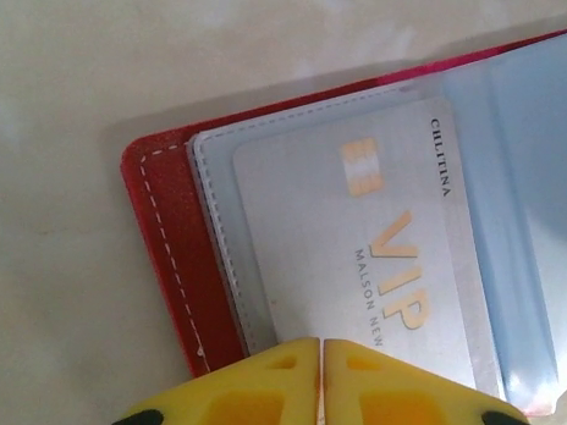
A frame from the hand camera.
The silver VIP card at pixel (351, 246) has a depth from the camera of 100 mm.
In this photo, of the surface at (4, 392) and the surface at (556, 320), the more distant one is the surface at (556, 320).
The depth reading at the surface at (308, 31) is 104 mm.
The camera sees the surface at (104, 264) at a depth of 90 mm.
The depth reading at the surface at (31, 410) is 86 mm.
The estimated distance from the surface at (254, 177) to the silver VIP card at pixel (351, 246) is 25 mm.
